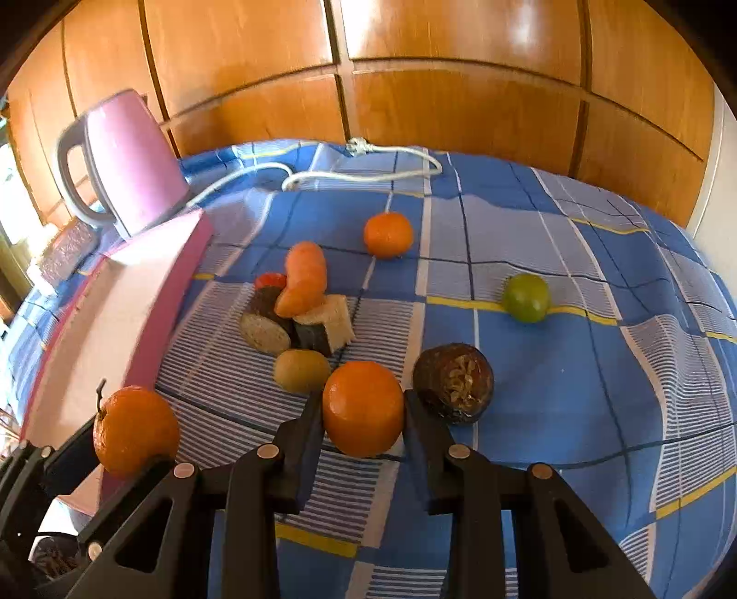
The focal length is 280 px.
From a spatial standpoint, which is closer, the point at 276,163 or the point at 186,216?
the point at 186,216

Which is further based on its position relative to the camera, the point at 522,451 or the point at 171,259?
the point at 171,259

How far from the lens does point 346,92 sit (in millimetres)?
336

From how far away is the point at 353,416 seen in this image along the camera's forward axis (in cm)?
9.9

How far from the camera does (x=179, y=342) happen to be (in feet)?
0.589

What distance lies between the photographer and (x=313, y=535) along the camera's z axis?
9.5 centimetres

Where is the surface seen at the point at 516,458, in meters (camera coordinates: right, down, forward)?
(0.074, 0.066, 0.110)

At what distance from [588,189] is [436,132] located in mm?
261

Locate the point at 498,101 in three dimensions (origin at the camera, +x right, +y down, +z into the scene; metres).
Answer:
(0.204, -0.331, 0.292)

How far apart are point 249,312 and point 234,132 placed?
46.2cm

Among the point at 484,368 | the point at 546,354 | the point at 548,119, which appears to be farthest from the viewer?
the point at 548,119

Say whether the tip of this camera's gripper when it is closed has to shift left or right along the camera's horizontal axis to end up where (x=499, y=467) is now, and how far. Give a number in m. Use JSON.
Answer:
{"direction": "right", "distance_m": 0.042}

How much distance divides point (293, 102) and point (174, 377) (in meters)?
0.444

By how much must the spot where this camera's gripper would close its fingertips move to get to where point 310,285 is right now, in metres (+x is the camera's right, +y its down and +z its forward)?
(-0.028, -0.055, 0.018)

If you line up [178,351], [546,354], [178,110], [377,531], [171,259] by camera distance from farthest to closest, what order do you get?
1. [178,110]
2. [171,259]
3. [178,351]
4. [546,354]
5. [377,531]

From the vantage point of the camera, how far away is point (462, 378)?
0.125 meters

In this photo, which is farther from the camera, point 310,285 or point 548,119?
point 548,119

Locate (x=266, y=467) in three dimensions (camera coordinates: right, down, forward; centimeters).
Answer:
(-2.7, 4.1, 6.9)

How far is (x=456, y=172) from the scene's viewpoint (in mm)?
310

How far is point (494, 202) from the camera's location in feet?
0.881

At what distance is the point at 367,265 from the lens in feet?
0.715

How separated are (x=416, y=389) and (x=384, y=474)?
0.145 ft

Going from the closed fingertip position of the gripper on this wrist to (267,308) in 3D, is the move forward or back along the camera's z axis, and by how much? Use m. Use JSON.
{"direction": "forward", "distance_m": 0.022}

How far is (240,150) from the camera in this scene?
406 mm

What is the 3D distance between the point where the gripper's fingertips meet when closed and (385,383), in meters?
0.027

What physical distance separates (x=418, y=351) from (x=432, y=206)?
0.177m

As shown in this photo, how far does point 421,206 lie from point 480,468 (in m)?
0.259
